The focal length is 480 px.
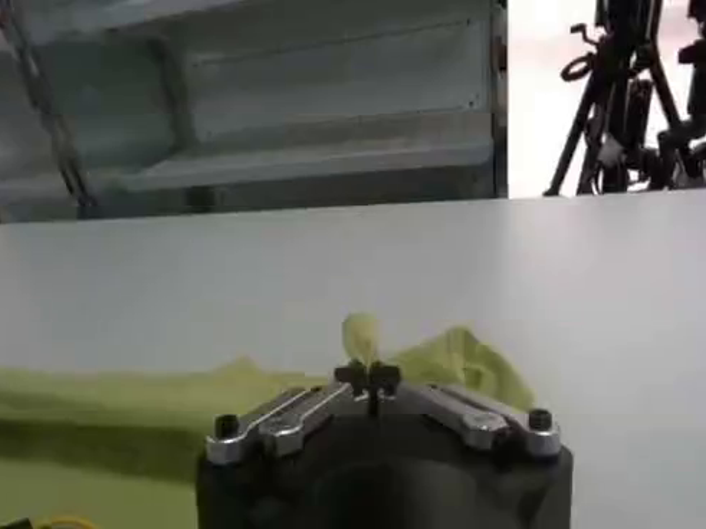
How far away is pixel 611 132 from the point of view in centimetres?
92.2

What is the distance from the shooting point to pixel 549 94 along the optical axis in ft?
4.052

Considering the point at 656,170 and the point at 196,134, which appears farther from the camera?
the point at 196,134

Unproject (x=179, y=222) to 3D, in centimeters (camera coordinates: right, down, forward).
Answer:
(-22.0, -5.4, 60.6)

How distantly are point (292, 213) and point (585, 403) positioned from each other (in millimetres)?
400

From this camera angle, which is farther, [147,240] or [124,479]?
[147,240]

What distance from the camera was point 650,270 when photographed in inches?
13.56

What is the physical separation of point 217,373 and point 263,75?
4.014 ft

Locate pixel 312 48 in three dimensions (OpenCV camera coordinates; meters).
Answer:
(-0.109, -0.583, 1.294)

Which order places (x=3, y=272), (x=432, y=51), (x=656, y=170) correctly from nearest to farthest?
(x=3, y=272)
(x=656, y=170)
(x=432, y=51)

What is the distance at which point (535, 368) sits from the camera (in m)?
0.272

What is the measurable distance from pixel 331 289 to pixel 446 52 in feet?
3.368

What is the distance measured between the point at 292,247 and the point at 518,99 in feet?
3.283

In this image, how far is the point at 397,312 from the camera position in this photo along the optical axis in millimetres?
344

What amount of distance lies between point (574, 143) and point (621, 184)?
242 mm

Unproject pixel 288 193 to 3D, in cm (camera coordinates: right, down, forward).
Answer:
(-19.5, -21.4, 144.9)

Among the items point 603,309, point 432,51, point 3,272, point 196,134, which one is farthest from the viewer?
point 196,134

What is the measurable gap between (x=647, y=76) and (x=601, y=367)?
81.5cm

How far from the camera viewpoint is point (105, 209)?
1.179 meters

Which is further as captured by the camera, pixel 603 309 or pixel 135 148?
pixel 135 148

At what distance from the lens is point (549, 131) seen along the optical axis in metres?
1.278

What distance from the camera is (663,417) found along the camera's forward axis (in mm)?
228

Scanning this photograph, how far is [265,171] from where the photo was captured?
109.5 centimetres
